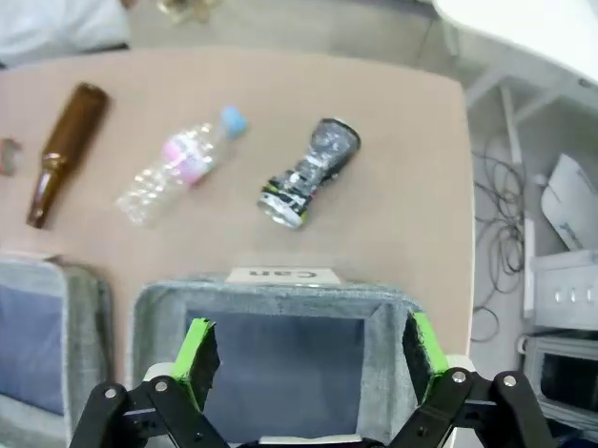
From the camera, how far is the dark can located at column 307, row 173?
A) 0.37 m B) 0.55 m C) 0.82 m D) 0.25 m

A

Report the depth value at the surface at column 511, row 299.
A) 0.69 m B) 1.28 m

B

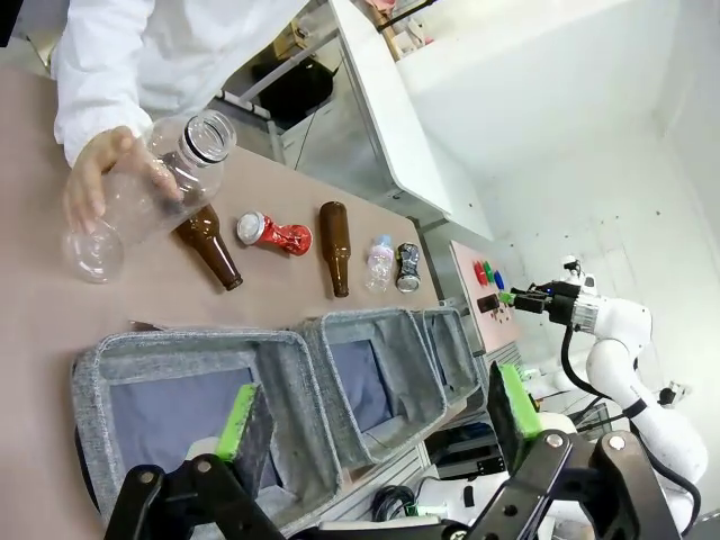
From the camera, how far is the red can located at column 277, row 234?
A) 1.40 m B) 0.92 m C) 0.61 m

C

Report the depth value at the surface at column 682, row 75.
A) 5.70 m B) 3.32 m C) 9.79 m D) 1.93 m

D

